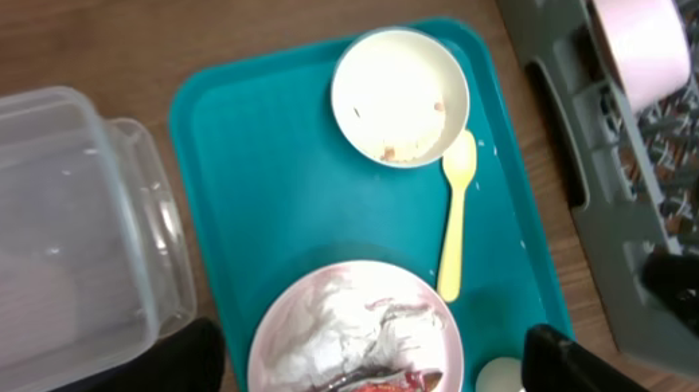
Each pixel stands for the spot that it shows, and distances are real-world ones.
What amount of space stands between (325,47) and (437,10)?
0.404 feet

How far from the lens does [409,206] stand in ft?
1.344

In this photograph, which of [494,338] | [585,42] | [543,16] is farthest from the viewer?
[494,338]

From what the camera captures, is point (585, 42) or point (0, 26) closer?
point (585, 42)

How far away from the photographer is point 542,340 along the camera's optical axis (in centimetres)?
8.5

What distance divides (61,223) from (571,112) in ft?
1.498

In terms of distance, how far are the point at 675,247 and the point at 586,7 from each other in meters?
0.203

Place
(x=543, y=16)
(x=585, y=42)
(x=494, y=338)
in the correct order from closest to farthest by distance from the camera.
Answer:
(x=585, y=42), (x=543, y=16), (x=494, y=338)

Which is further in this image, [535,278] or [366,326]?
[535,278]

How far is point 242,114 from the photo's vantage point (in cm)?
40.1

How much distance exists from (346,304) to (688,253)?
35.6 centimetres

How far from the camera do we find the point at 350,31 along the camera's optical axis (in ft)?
1.369

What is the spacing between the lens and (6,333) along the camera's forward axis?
37.2 cm

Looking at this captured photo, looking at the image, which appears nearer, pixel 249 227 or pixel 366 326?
pixel 366 326

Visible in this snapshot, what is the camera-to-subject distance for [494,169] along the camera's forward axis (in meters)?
0.420

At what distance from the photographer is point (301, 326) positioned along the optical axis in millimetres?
376

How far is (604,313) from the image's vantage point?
1.391 feet

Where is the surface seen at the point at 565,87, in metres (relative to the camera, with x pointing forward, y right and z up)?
(0.383, 0.196, 0.098)

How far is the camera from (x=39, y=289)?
37.6cm

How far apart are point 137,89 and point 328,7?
0.190m

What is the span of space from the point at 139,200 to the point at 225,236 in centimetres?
7.7

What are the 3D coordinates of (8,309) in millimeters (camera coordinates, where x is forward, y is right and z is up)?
(373, -278, -93)

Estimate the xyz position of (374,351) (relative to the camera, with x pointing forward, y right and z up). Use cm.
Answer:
(36.8, 2.1, -13.0)
